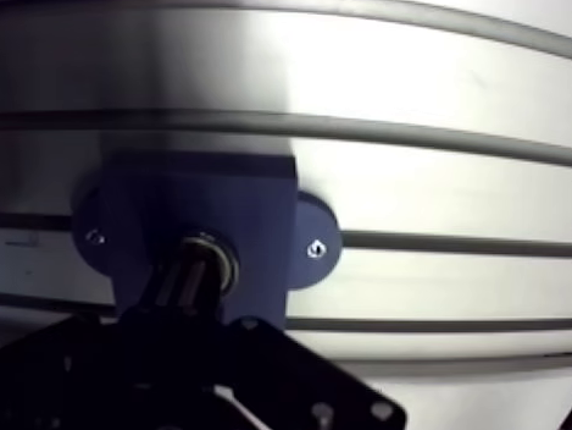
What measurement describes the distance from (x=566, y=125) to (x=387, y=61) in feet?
0.298

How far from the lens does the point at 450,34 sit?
0.167m

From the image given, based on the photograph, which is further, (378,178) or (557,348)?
(557,348)

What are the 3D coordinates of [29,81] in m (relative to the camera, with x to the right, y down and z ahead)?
(-0.107, -0.057, 0.170)

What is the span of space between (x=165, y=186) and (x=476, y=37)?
135mm

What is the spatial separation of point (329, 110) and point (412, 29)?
0.152 feet

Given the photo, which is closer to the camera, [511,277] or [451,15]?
[451,15]

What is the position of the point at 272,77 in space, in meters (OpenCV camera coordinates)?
(-0.005, -0.053, 0.174)

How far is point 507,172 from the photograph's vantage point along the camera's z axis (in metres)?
0.194

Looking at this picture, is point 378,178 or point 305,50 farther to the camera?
point 378,178

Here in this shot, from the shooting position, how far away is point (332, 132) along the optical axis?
0.190 meters

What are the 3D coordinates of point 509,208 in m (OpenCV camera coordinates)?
(0.105, -0.004, 0.202)

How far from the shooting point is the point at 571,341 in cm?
24.3

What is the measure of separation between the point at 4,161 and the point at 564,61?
254 millimetres

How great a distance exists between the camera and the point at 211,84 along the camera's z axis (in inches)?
6.89

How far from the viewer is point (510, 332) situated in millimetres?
238

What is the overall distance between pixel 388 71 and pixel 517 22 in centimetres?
6.1

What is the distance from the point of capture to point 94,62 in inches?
6.63

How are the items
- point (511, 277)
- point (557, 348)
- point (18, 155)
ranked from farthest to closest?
point (557, 348) → point (511, 277) → point (18, 155)

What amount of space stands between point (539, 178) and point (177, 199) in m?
0.161

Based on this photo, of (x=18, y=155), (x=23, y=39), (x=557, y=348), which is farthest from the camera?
(x=557, y=348)

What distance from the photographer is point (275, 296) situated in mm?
189

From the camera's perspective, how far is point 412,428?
254 mm
